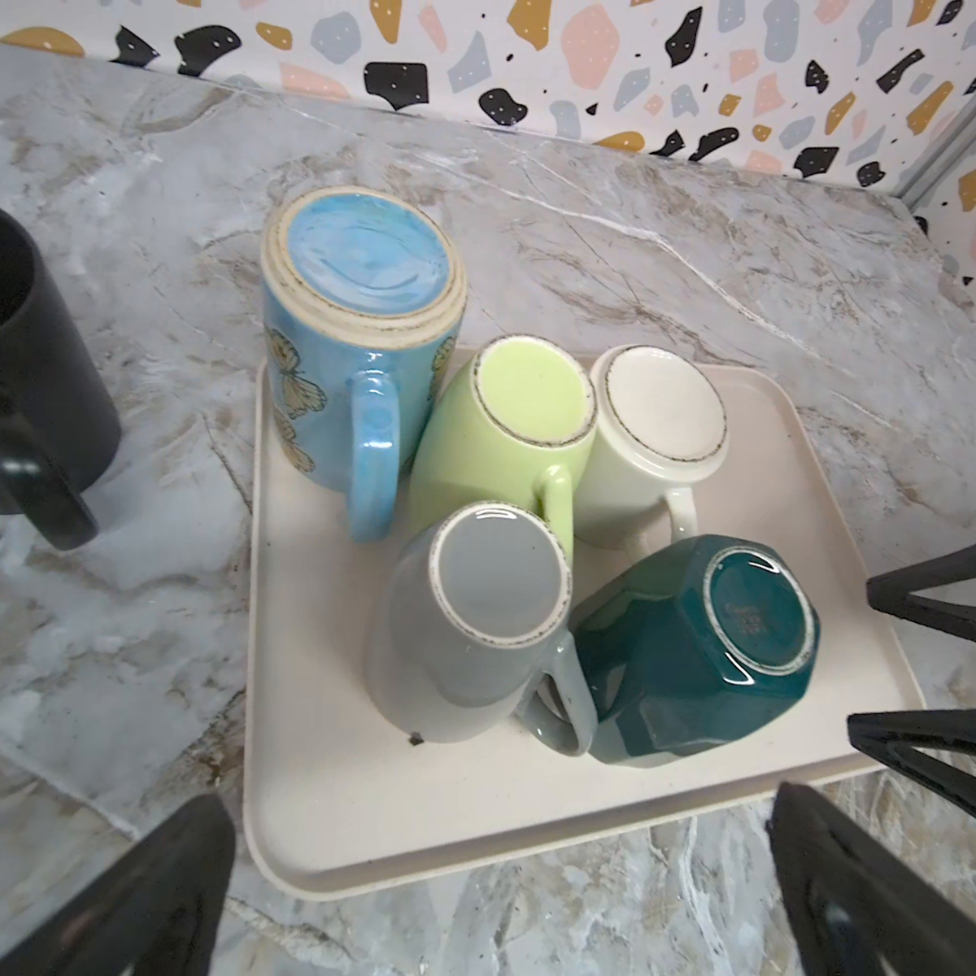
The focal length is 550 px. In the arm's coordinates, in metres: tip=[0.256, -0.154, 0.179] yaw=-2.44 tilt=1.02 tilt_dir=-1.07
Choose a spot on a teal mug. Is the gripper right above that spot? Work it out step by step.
Teal mug: pixel (697, 650)
Where the gripper would land: (390, 832)
Error right in the image ~ 0.090 m
Error up in the image ~ 0.052 m
Image right, in the arm's axes = (cos(yaw), sin(yaw)) = (cos(-2.44), sin(-2.44)) = (-0.764, -0.645)
Image up, in the arm's axes = (-sin(yaw), cos(yaw)) = (0.645, -0.764)
Move = error right * image right + error up * image up = 0.090 * (-0.764, -0.645) + 0.052 * (0.645, -0.764) = (-0.035, -0.098) m
Target = tip + move = (0.256, -0.154) + (-0.035, -0.098) = (0.221, -0.252) m
Length of the move = sqrt((-0.035)**2 + (-0.098)**2) = 0.104 m
Lined up (within 0.02 m)? 0.104 >= 0.02, so no
